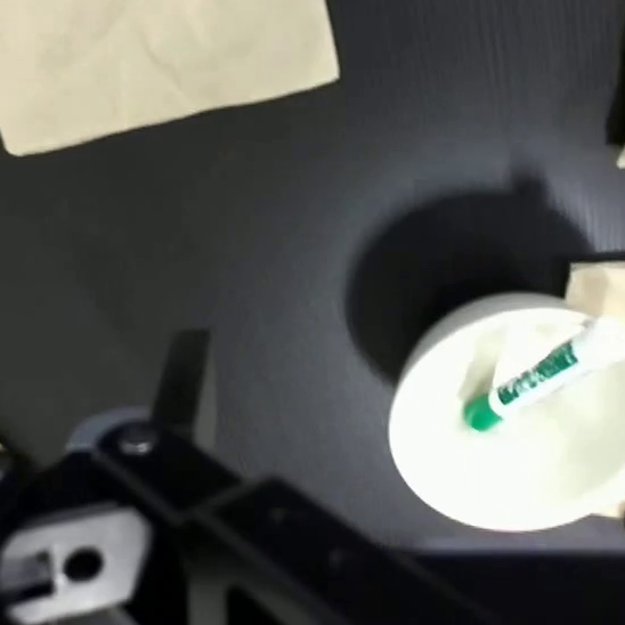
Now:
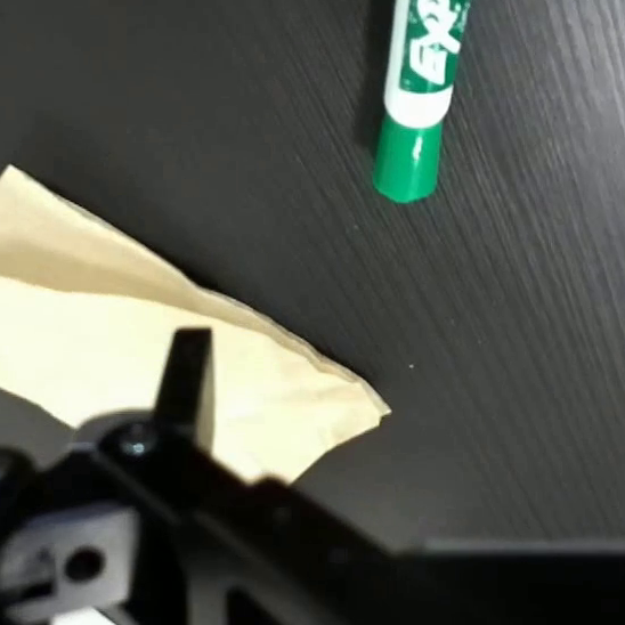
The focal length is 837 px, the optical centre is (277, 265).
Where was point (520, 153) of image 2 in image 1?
hidden
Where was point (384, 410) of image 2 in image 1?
hidden
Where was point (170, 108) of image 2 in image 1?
[9, 340]
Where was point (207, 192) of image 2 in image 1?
[19, 388]
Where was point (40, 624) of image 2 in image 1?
on the gripper
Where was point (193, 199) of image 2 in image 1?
[10, 390]
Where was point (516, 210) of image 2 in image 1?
hidden
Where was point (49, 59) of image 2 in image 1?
out of view
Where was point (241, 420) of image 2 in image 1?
hidden
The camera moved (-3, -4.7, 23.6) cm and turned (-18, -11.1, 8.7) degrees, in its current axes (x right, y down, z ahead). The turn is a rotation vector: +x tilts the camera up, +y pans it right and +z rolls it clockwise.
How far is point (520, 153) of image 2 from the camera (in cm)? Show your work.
Same point in image 1: hidden, so can't triangulate
Depth ~ 24.2 cm
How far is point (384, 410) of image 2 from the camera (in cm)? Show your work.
Same point in image 1: hidden, so can't triangulate
Depth ~ 33.0 cm
